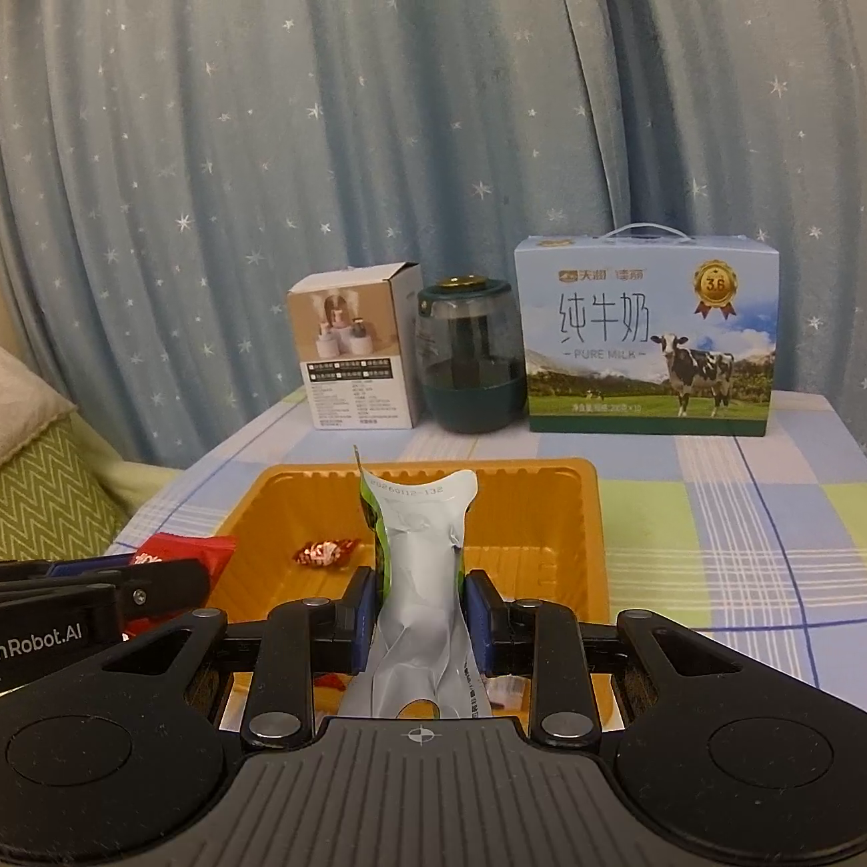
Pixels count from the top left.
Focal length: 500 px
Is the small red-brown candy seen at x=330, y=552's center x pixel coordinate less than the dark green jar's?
Yes
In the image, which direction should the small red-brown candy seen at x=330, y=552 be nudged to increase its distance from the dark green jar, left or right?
Left
